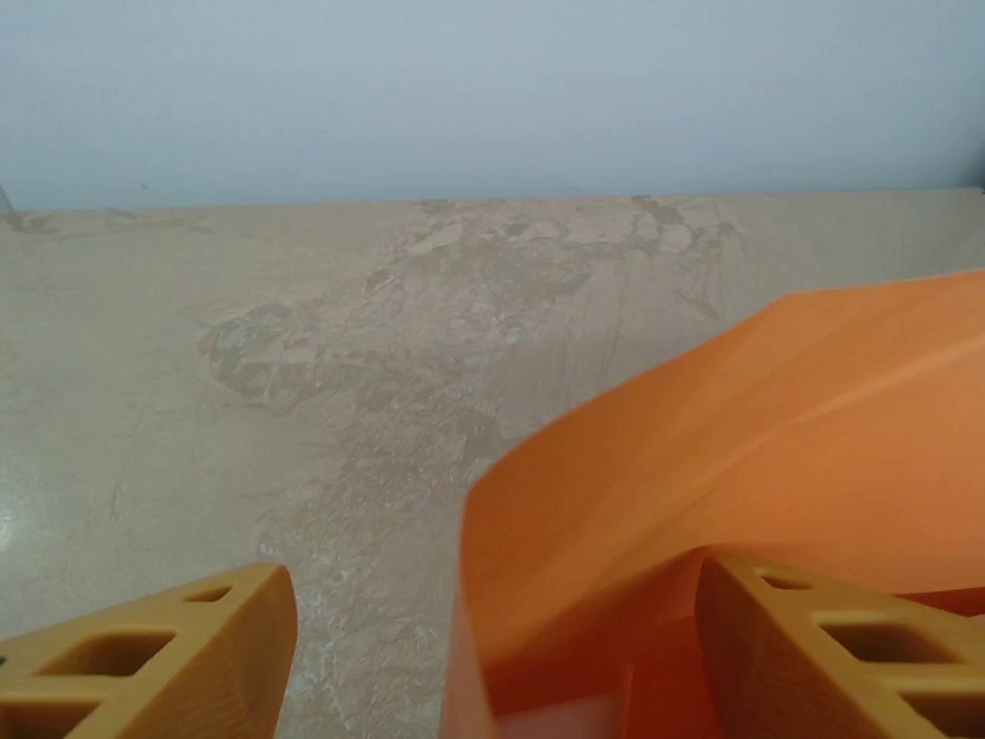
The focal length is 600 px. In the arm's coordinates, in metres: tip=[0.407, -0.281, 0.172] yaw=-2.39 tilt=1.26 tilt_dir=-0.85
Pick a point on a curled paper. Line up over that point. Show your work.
Curled paper: at (724, 448)
Where the gripper would land: below the image
Error right in the image ≈ 0.029 m
Error up in the image ≈ 0.009 m
Image right, in the arm's axes = (cos(yaw), sin(yaw)) = (cos(-2.39), sin(-2.39)) = (-0.731, -0.683)
Image up, in the arm's axes = (-sin(yaw), cos(yaw)) = (0.683, -0.731)
Move = error right × image right + error up × image up = 0.029 × (-0.731, -0.683) + 0.009 × (0.683, -0.731) = (-0.015, -0.026) m
Target = tip + move = (0.407, -0.281) + (-0.015, -0.026) = (0.392, -0.307) m
Distance to move = √((-0.015)² + (-0.026)²) = 0.030 m
Lined up before the move (within 0.02 m)? 0.030 ≥ 0.02, so no
